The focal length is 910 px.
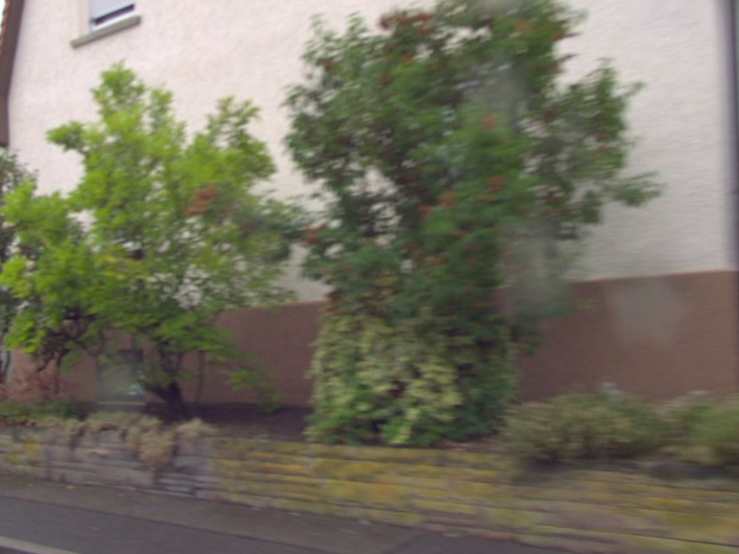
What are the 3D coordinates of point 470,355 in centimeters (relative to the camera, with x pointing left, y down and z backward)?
(-72, 57, -697)

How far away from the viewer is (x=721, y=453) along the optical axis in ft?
18.1

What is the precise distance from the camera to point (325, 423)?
6965 mm

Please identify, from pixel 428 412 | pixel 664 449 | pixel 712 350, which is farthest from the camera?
pixel 712 350

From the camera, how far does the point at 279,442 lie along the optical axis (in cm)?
702

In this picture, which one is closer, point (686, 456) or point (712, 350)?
point (686, 456)

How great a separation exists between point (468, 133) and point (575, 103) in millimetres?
750

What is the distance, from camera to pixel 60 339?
10.0 metres

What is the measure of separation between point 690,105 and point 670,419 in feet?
9.65

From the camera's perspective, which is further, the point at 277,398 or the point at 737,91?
the point at 277,398

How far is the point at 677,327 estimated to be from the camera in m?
7.89

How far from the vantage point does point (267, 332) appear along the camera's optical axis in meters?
9.95

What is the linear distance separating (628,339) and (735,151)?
163 centimetres

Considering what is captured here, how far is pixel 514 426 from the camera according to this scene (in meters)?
7.06

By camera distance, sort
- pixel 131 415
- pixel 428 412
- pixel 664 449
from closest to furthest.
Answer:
pixel 664 449
pixel 428 412
pixel 131 415

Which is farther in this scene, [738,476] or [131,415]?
[131,415]

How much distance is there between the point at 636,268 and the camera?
8.07 m

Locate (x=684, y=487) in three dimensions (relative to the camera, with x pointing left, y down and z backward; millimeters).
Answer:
(-1735, 1163, -5477)

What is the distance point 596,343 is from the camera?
8.17 metres

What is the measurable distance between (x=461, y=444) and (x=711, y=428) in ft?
5.03

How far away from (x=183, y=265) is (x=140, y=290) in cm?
78

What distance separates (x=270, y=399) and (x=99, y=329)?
2.30 m

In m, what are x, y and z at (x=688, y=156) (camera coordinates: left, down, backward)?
(-2.47, -0.91, -7.89)
